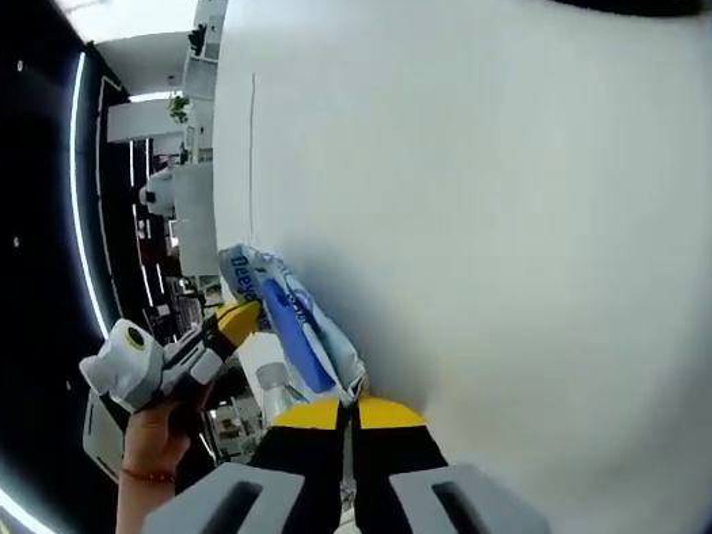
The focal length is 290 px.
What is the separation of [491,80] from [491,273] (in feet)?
0.202

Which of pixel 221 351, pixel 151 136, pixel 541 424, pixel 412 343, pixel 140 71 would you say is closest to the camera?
pixel 541 424

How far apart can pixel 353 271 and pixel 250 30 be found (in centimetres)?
41.6

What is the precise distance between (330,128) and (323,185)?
0.117 ft

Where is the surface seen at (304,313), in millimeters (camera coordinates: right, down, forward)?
(-27, 24, 146)

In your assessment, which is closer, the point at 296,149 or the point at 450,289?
the point at 450,289

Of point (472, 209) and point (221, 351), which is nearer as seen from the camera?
point (472, 209)

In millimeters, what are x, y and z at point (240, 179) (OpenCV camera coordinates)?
(-172, -132, 392)

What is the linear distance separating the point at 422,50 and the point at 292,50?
0.155 meters

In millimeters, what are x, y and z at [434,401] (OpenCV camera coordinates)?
(35, 59, 113)

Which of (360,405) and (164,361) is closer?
(360,405)

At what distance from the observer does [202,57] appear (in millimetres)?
1616

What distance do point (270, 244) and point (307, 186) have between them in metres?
0.121

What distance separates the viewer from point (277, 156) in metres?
0.238

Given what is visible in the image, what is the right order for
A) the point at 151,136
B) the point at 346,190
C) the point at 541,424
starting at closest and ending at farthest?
the point at 541,424 < the point at 346,190 < the point at 151,136

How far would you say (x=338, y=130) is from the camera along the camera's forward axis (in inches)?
5.73

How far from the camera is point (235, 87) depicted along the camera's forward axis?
39.5 cm

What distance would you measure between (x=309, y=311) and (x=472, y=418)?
94mm

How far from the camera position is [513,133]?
0.221ft

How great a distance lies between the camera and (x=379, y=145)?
120 mm

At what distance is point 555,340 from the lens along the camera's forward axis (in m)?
0.066

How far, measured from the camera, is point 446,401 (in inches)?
4.22

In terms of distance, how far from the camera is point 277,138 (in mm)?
232
